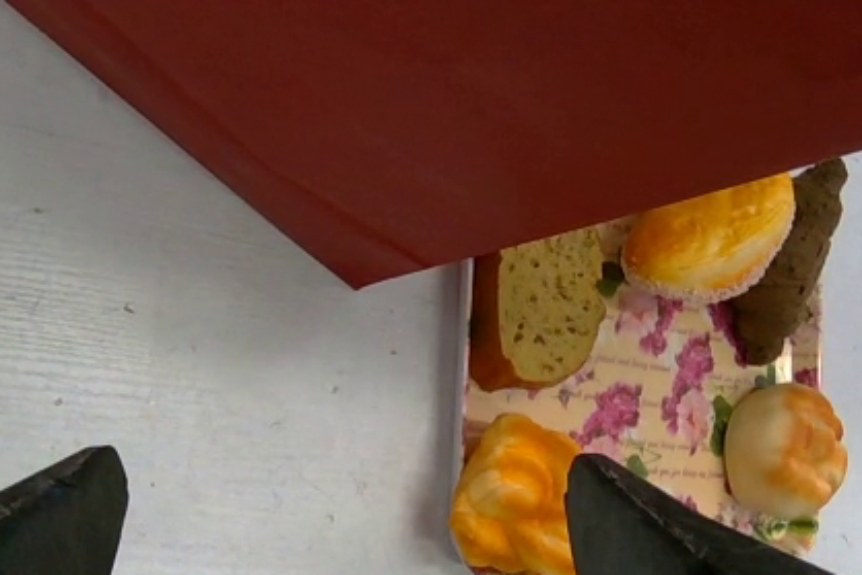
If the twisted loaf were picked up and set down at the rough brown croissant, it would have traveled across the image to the right.
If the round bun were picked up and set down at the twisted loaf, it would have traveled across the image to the left.
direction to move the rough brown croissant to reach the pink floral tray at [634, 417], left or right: left
